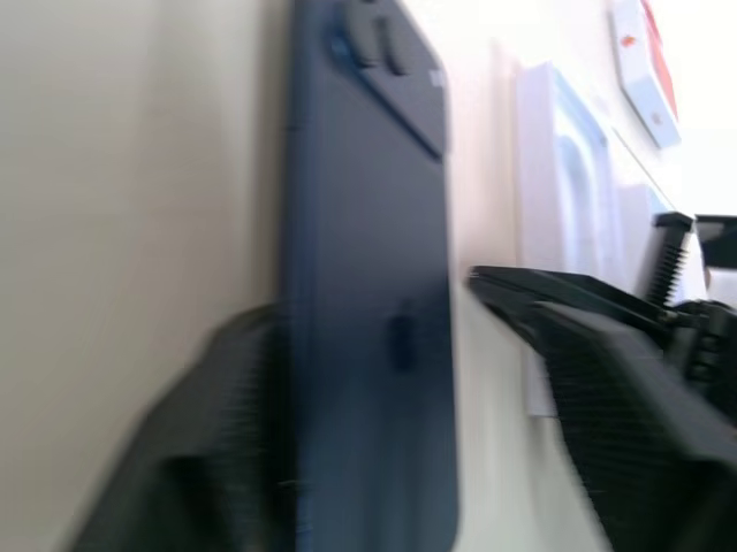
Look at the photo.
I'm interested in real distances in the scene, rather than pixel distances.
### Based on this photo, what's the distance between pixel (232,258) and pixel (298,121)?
Around 1.5 inches

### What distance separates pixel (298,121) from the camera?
Around 4.2 inches

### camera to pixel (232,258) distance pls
Around 3.6 inches

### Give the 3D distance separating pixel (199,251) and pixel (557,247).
Around 6.6 inches

